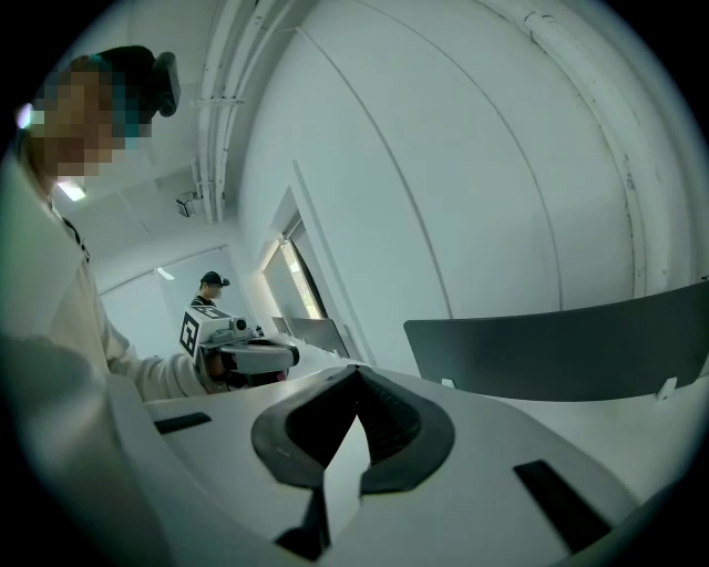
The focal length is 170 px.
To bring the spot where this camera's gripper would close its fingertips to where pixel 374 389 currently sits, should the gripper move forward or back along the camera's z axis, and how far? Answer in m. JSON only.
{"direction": "back", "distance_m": 0.026}

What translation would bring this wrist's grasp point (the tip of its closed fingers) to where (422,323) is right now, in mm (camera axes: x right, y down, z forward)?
(177, 51, 304)

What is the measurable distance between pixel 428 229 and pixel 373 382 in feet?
1.498

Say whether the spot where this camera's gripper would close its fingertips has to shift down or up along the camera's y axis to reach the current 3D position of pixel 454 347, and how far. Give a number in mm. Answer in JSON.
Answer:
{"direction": "down", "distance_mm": 103}

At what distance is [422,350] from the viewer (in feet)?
1.444

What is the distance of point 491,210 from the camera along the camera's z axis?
31.1 cm

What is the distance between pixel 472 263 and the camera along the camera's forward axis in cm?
38.5

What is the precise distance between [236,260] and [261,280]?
20.73 inches

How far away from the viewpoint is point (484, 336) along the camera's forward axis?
0.298 m

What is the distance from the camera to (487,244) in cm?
34.2

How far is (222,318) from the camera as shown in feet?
0.719

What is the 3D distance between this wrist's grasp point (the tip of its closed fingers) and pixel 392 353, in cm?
69.8

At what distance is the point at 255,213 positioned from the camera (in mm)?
1471

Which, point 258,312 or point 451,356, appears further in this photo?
point 258,312

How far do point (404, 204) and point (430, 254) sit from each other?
6.58 inches

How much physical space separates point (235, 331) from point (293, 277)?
4.844 ft

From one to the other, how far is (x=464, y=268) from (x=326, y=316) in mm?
1312

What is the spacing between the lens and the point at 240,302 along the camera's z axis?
7.478ft

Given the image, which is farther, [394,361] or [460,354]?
[394,361]

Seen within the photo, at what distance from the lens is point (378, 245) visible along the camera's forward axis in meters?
0.584

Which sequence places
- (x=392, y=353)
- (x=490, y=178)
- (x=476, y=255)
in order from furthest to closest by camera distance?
1. (x=392, y=353)
2. (x=476, y=255)
3. (x=490, y=178)

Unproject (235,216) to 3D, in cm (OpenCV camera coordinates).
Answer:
(-205.6, -114.0, 235.3)

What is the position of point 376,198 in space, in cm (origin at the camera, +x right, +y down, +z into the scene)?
(6.4, -28.5, 52.2)

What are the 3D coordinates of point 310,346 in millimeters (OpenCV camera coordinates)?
(-370, 501, 1268)

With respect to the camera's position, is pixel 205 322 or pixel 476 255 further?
pixel 476 255

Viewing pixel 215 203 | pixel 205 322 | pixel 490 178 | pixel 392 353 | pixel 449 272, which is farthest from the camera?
pixel 215 203

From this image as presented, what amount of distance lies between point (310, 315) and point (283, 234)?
0.838m
